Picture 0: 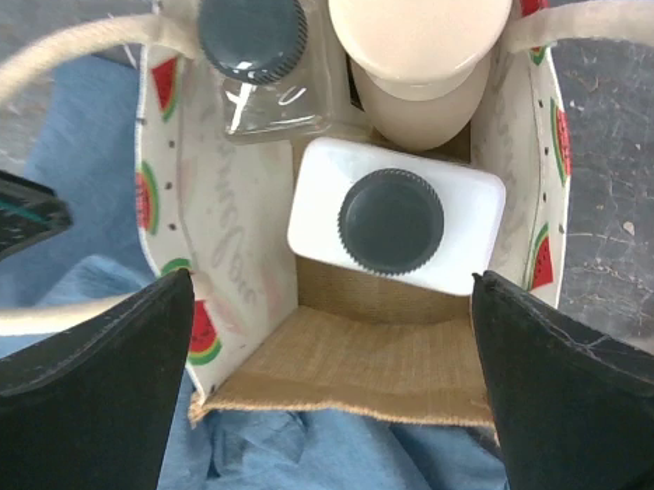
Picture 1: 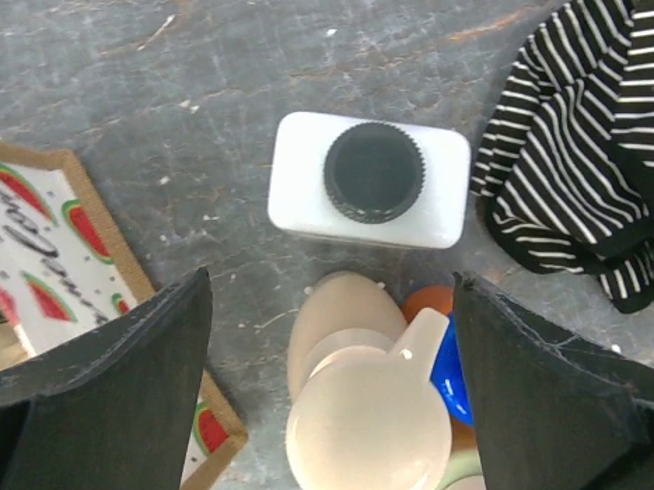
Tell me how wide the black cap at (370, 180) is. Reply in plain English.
Just about 3.5 centimetres.
